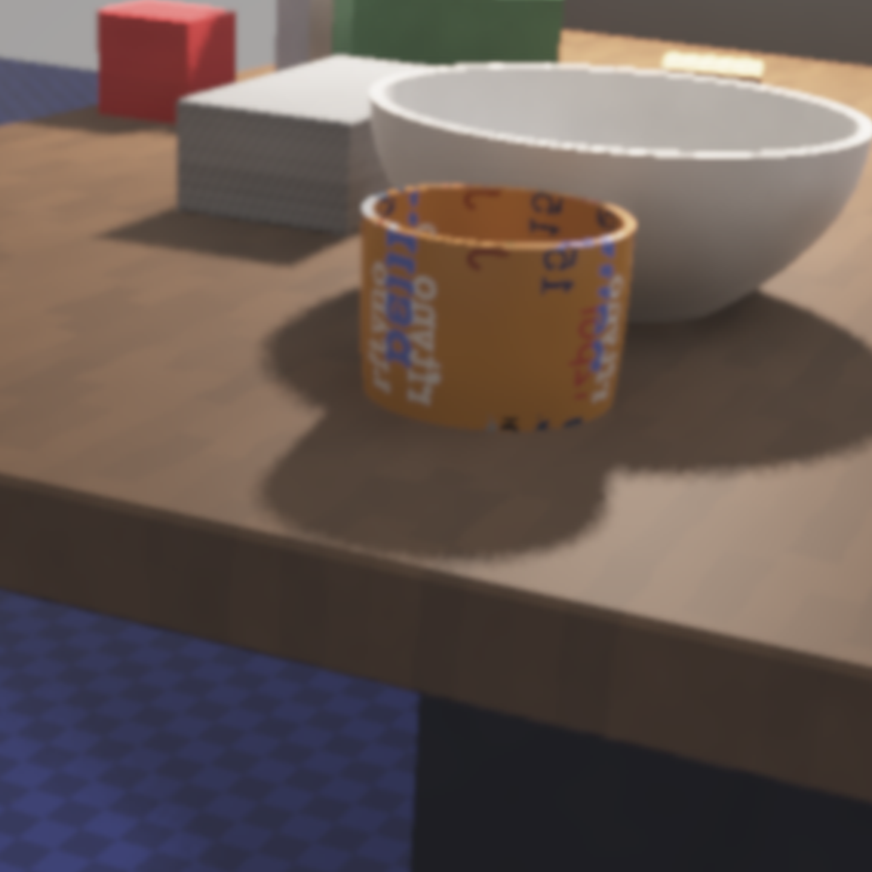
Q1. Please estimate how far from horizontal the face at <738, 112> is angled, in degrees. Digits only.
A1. 81

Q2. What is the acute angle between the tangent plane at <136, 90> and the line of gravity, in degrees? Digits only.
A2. 0

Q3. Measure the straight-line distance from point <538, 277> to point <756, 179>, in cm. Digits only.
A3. 10.3

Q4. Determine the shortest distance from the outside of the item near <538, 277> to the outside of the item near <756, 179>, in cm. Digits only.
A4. 0.8

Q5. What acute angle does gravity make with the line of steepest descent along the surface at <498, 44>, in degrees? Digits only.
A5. 0

